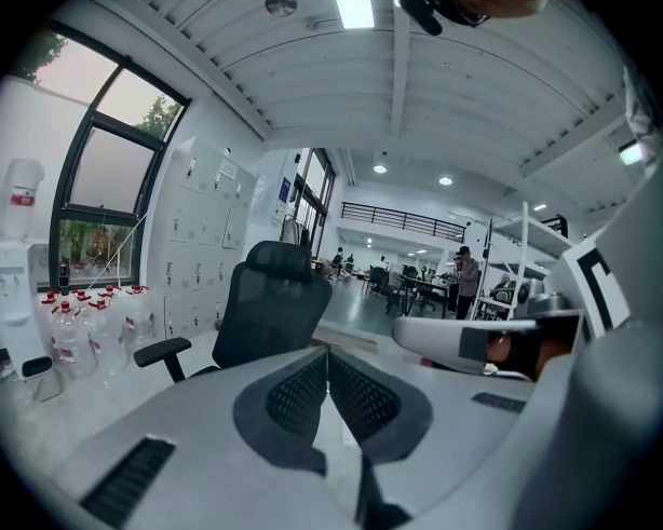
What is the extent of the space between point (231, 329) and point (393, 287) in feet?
8.926

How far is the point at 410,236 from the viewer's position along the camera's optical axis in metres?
5.178

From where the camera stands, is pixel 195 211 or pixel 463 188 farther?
pixel 463 188

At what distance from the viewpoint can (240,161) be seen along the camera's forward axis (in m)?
1.842

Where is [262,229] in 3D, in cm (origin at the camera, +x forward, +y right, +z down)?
(206.4, -91.8, -48.3)

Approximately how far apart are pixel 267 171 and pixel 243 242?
1.450 meters

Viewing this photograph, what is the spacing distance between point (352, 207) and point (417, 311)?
389.5 centimetres

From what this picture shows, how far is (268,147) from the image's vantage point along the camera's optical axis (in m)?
2.194

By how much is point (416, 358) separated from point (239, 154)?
138.16 inches

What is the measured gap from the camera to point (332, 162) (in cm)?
527.3

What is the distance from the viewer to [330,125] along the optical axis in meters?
1.842

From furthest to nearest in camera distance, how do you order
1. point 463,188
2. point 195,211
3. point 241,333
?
point 463,188 > point 195,211 > point 241,333

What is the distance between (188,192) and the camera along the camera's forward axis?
3.313ft

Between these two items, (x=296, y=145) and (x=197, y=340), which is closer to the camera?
(x=197, y=340)

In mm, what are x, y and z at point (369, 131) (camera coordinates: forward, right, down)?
(1728, 499, -1716)

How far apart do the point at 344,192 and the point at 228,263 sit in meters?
4.910

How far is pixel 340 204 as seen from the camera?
5556mm

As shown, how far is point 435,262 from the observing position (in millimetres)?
5507

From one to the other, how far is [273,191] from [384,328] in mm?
2884

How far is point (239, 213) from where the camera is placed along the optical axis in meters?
1.610

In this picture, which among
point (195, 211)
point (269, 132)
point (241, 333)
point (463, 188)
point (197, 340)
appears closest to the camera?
point (241, 333)

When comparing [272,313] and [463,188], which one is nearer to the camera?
[272,313]

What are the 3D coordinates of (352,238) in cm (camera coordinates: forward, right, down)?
(575.3, 75.2, -96.7)
